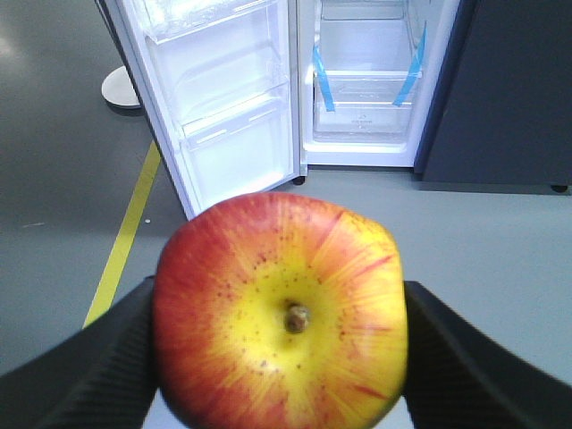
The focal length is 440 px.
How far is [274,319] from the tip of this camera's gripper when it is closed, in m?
0.019

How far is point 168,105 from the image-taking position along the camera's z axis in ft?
3.082

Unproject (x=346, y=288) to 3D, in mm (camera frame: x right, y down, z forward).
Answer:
(14, 20, 100)

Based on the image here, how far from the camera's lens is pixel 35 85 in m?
1.854

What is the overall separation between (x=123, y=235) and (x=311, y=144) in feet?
2.129

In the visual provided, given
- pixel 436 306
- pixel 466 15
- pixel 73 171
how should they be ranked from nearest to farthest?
pixel 436 306, pixel 466 15, pixel 73 171

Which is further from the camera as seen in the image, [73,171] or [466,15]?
[73,171]

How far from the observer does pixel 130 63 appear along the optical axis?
84.9cm

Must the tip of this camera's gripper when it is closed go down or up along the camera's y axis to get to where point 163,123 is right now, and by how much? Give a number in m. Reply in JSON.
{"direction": "up", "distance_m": 0.199}

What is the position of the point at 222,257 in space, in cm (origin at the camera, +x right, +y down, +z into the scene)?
(-1.5, 1.3, 10.4)

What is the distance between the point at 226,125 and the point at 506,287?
851 mm

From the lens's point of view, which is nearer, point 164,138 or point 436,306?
point 436,306

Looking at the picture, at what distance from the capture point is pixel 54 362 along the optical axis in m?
0.079

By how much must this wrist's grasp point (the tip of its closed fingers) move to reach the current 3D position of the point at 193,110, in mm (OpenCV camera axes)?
(-205, -234, 871)

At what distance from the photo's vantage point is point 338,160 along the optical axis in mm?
1442

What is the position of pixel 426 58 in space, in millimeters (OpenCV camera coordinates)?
(374, -377, 1168)

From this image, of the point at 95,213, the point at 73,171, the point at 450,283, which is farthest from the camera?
the point at 73,171

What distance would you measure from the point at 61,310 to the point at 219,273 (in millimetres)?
1296

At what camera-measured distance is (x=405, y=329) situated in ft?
0.311

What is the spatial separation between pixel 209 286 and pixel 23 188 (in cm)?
164.7

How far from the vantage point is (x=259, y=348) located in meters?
0.099

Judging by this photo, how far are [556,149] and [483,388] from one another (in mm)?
1370

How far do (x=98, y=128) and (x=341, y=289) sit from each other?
1747 millimetres

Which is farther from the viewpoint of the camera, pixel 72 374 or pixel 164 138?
pixel 164 138

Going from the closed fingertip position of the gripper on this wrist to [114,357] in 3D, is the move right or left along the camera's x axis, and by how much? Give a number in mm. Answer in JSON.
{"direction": "left", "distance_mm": 33}

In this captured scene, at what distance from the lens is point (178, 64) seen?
893mm

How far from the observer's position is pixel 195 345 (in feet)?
0.269
